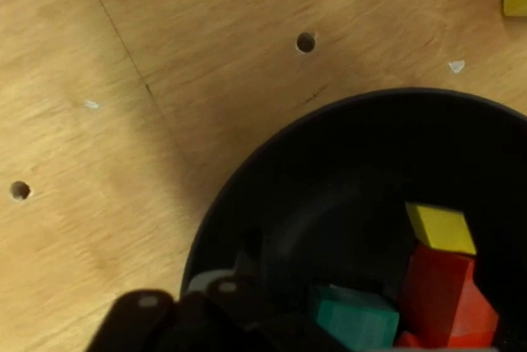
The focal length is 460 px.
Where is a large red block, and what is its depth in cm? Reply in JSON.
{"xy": [435, 299], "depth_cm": 20.4}
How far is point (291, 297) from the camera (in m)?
0.23
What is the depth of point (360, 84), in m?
0.23
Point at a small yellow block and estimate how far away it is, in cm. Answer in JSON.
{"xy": [445, 231], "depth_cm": 21.2}
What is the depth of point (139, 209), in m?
0.23
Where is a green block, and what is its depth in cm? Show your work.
Location: (359, 324)
Opposite edges: (309, 311), (397, 329)
Size in the image = sqrt((397 - 309)**2 + (329 - 311)**2) = 90 px
Physical size ~ 4.1 cm
Distance = focal length * physical size / size in the image = 460 * 4.1 / 90 = 21.0 cm
